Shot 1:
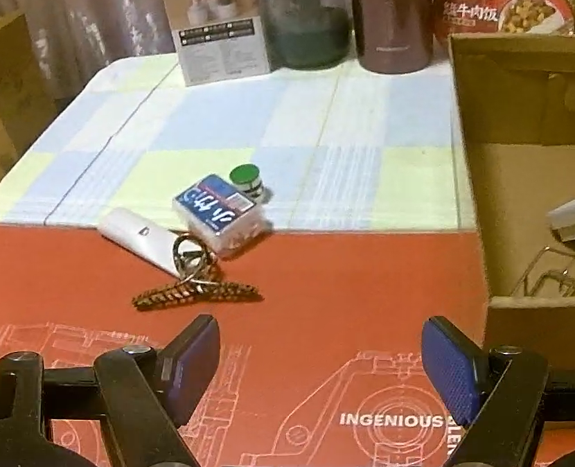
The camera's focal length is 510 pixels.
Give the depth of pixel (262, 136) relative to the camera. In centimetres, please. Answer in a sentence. The camera is separated from pixel (262, 136) by 61.1 cm.
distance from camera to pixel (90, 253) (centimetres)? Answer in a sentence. Seen from the camera, pixel (90, 253) lies at a depth of 50.7 cm.
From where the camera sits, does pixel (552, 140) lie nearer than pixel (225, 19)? yes
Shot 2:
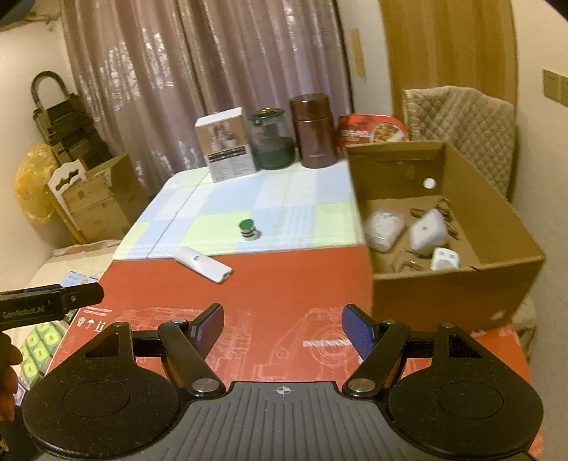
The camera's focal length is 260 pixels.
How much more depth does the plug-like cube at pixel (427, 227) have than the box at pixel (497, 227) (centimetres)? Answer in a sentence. Compared with the box at pixel (497, 227), the plug-like cube at pixel (427, 227) is farther from the lens by 9.3 cm.
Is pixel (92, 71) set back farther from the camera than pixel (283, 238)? yes
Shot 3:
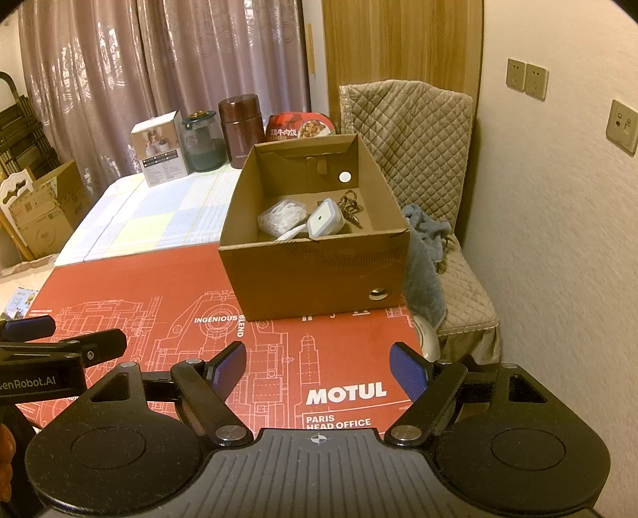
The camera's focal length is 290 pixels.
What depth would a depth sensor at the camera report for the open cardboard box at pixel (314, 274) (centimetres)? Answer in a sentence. The camera is separated from the open cardboard box at pixel (314, 274) by 34.6 cm.
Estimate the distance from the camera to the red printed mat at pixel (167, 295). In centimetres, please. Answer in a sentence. The red printed mat at pixel (167, 295) appears at a camera distance of 45.5 cm.
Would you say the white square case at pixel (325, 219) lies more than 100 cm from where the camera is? no
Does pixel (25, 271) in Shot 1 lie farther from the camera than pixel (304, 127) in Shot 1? no
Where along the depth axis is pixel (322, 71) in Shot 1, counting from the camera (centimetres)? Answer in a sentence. The z-distance from the camera to pixel (322, 71) in Shot 1 is 72.1 cm.
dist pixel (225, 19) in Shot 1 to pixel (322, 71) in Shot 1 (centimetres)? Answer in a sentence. The real-world distance between pixel (225, 19) in Shot 1 and pixel (322, 71) in Shot 1 is approximately 15.9 cm.
